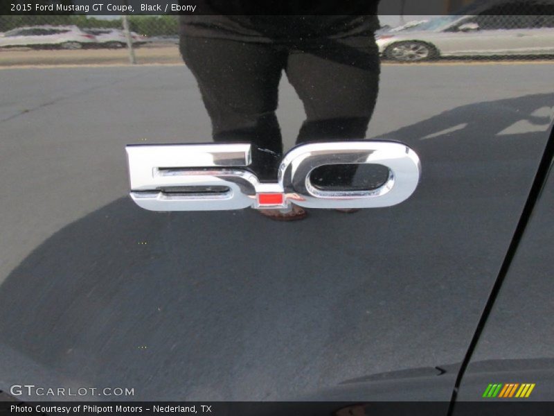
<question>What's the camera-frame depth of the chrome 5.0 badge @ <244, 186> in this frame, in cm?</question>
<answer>Approximately 42.3cm.</answer>
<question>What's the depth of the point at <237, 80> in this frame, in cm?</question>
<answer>Approximately 42.0cm.</answer>
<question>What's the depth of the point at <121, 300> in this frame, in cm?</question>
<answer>Approximately 46.5cm.</answer>
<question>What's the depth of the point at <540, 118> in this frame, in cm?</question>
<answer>Approximately 41.1cm.</answer>
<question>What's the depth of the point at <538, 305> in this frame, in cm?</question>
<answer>Approximately 45.3cm.</answer>
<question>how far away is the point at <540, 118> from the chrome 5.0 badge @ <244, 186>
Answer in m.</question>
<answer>My estimate is 0.167m.</answer>
